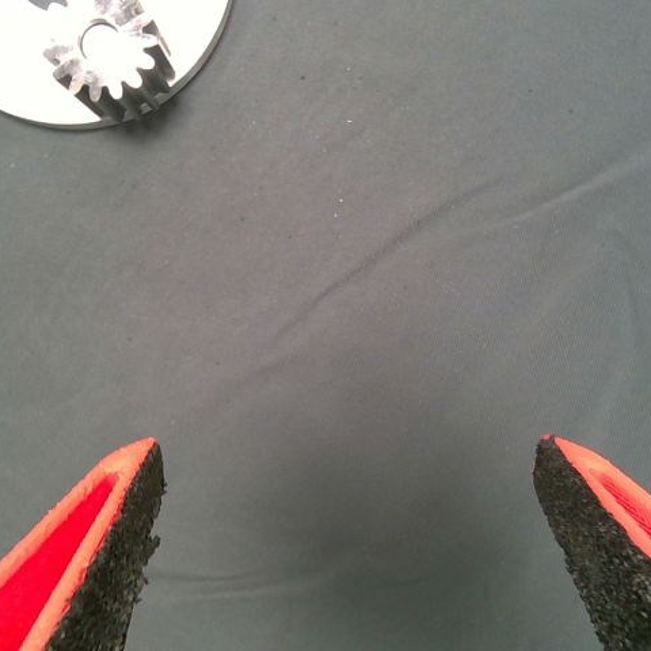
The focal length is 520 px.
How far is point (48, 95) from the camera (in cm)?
21.4
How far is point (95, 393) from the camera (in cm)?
23.1
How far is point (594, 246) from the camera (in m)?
0.227
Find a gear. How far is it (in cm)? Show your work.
Pixel: (107, 53)
Edge pixels: (49, 61), (168, 61)
Size in the image = 168 - 49 = 119 px
True size ≈ 4.6 cm
Depth = focal length × true size / size in the image = 520 × 4.6 / 119 = 20.1 cm
